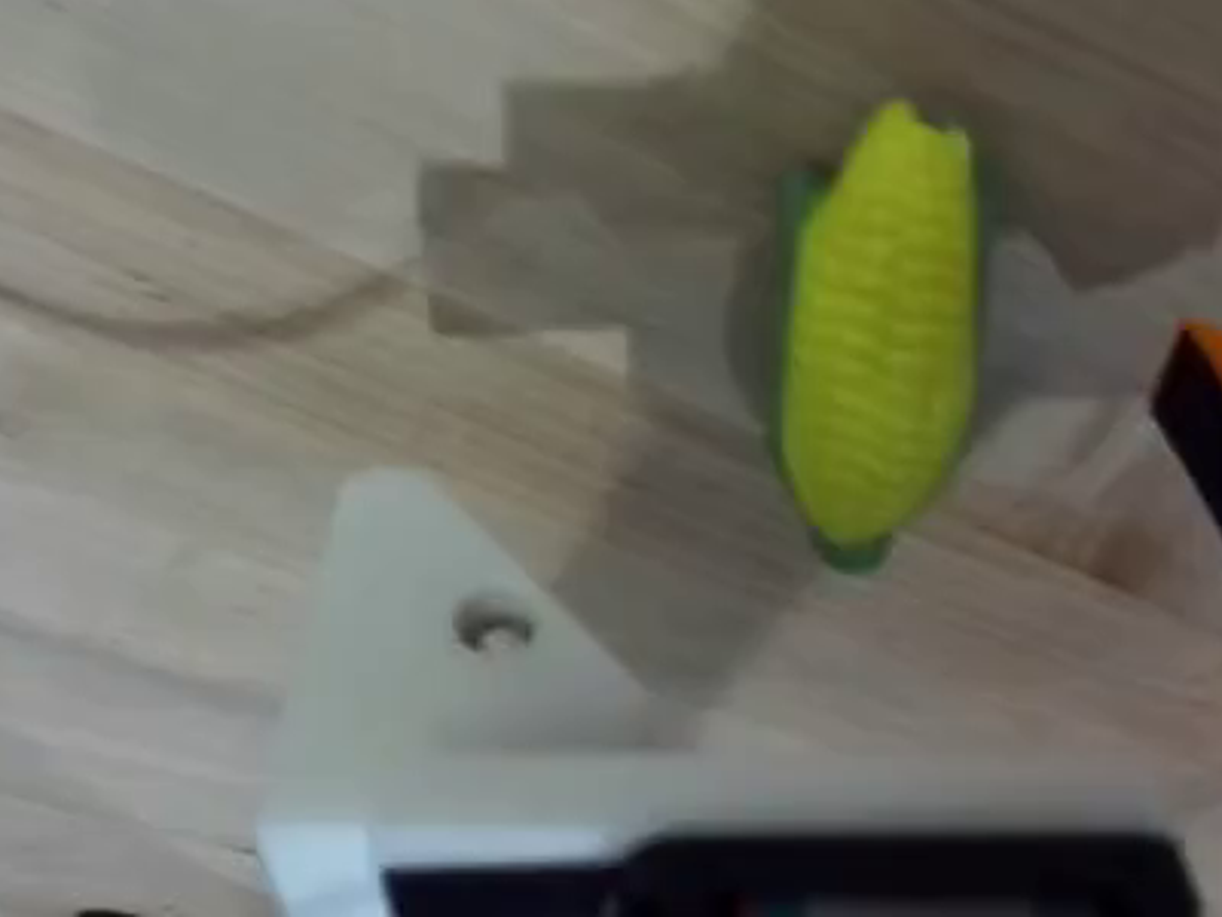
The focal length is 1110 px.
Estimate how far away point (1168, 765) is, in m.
0.28
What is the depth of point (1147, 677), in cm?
26.5
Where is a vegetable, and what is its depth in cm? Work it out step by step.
Pixel: (881, 319)
Edges: (786, 331), (976, 340)
Size in the image = √((976 - 786)² + (340 - 331)²) = 190 px
Real size ≈ 3.0 cm
Distance = focal length × real size / size in the image = 1110 × 3.0 / 190 = 17.5 cm
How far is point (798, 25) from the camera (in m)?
0.18
